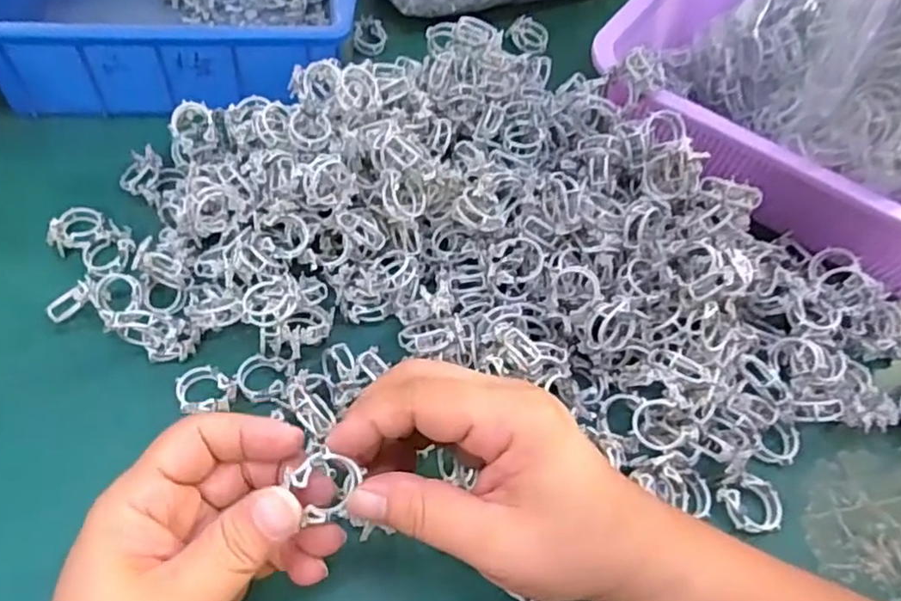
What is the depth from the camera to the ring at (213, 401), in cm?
32.2
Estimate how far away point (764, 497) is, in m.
0.30
